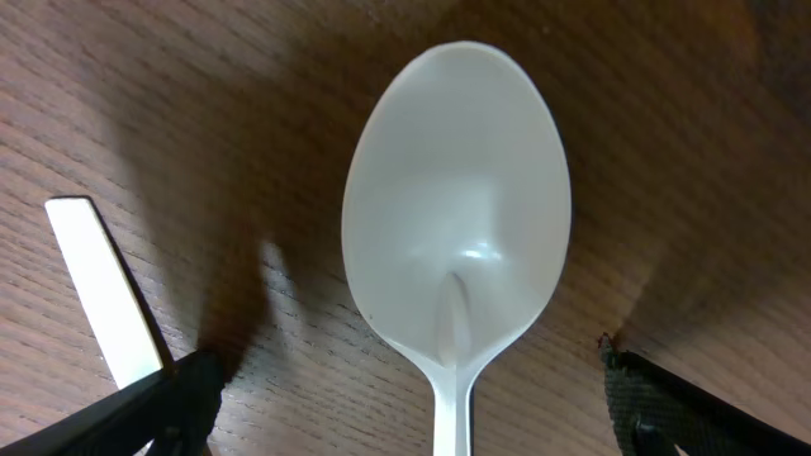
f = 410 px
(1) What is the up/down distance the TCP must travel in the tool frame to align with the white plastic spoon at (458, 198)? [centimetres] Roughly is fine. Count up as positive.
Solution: 5
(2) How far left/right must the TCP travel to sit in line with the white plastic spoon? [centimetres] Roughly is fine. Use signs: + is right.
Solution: 1
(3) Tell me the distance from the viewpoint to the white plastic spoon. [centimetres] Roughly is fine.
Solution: 7
